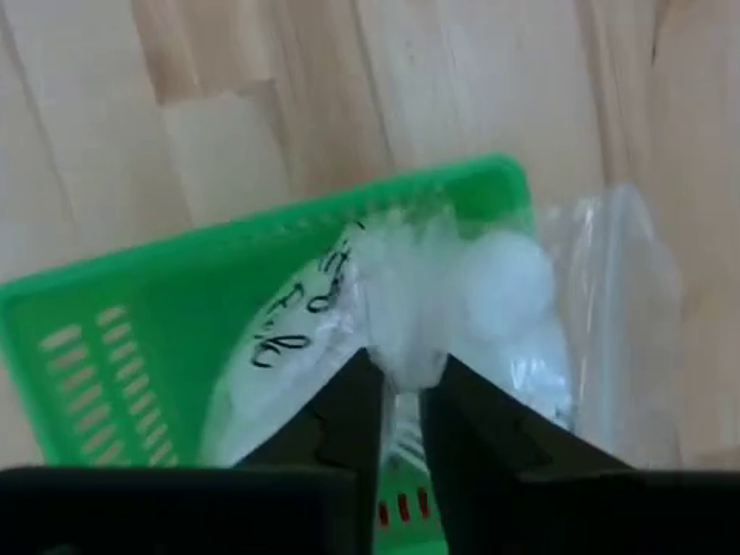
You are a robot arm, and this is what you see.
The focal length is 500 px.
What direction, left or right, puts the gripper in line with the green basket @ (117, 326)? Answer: left
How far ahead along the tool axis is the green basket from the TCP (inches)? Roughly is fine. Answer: 3 inches
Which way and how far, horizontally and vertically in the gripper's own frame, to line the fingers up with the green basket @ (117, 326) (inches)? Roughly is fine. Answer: 4 inches to the left, 1 inch down
